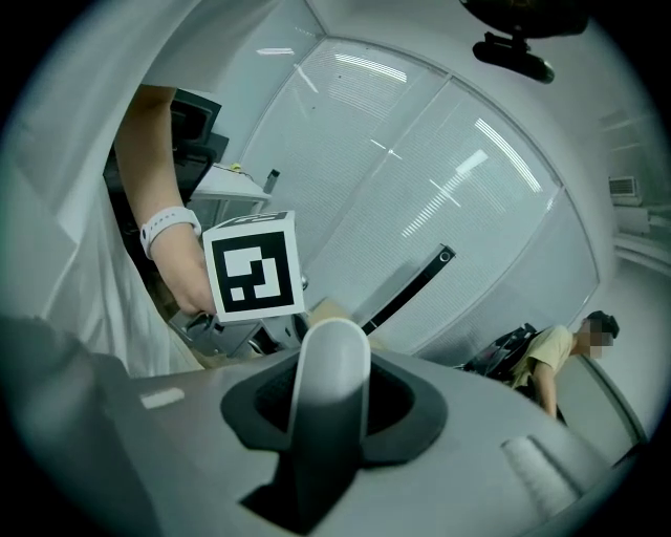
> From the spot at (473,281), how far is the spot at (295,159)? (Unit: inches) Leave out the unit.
63.8
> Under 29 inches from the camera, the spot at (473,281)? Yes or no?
No.
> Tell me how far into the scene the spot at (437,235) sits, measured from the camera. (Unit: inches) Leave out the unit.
37.3
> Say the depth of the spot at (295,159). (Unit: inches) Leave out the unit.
42.2
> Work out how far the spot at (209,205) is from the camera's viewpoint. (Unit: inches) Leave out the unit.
47.6
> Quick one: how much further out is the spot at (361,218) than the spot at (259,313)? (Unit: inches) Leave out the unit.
38.3
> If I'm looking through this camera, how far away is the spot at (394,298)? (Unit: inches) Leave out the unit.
33.0
